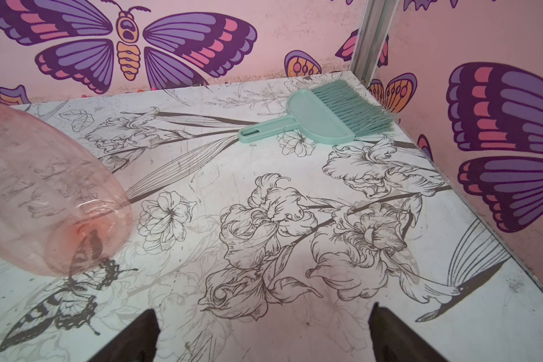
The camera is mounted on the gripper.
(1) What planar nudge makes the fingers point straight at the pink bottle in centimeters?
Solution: Left 14.5 cm; up 1.8 cm.
